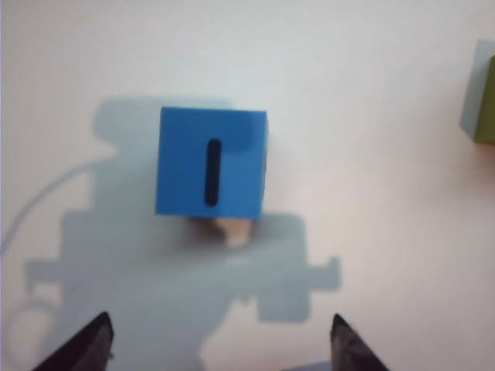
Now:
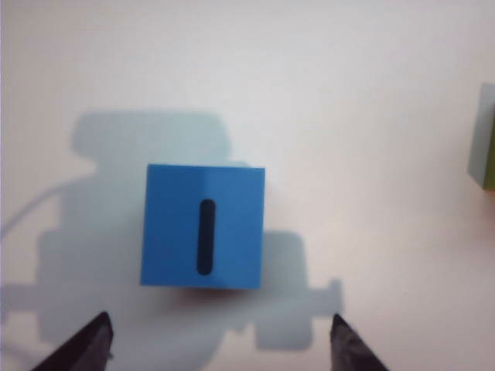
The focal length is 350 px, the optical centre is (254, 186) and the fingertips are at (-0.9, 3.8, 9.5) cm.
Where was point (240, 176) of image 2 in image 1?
[244, 118]
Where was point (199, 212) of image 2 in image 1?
[207, 150]
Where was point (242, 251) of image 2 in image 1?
[245, 185]
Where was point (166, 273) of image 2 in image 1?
[178, 203]
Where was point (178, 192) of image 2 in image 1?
[188, 133]
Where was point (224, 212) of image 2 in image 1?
[229, 150]
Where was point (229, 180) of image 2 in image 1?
[234, 121]
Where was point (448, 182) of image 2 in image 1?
[441, 135]
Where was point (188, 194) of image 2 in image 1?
[197, 134]
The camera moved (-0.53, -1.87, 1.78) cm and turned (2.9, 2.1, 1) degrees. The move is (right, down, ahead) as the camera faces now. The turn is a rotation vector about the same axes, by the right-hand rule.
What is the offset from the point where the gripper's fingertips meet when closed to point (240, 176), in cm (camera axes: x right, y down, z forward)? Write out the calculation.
In image 1: (244, 118)
Lens distortion: small
With the camera's turn undone = (244, 118) rotated by (-2.9, -2.1, -1) degrees = (230, 136)
Shift in y = 136 − 176 = -40 px
Pixels from centre = 136 − 186 = -50 px
Depth = (focal length × move down − pixels from centre × move ahead) ÷ shift = (350 × (-1.87) − (-50) × 1.78) ÷ (-40) = (-654.5 − (-89)) ÷ (-40) = -565.5 ÷ (-40) = 14.1 cm
Right of the camera = (x − centre x) × depth ÷ focal length = (240 − 254) × 14.1 ÷ 350 = -0.6 cm
Down from the camera = (y − centre y) × depth ÷ focal length = (176 − 186) × 14.1 ÷ 350 = -0.4 cm
From the fingertips = (right, down, depth) − fingertips = (-0.6, -0.4, 14.1) − (-0.9, 3.8, 9.5) = (0.3, -4.2, 4.6) cm
Would the fingertips close on that exact spot? no
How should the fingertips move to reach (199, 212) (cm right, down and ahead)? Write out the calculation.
In image 1: (207, 150)
Lens distortion: small
With the camera's turn undone = (207, 150) rotated by (-2.9, -2.1, -1) degrees = (194, 169)
Shift in y = 169 − 212 = -43 px
Pixels from centre = 169 − 186 = -17 px
Depth = (focal length × move down − pixels from centre × move ahead) ÷ shift = (350 × (-1.87) − (-17) × 1.78) ÷ (-43) = (-654.5 − (-30.26)) ÷ (-43) = -624.24 ÷ (-43) = 14.5 cm
Right of the camera = (x − centre x) × depth ÷ focal length = (199 − 254) × 14.5 ÷ 350 = -2.3 cm
Down from the camera = (y − centre y) × depth ÷ focal length = (212 − 186) × 14.5 ÷ 350 = 1.1 cm
From the fingertips = (right, down, depth) − fingertips = (-2.3, 1.1, 14.5) − (-0.9, 3.8, 9.5) = (-1.4, -2.7, 5.0) cm
Would the fingertips close on that exact spot? no
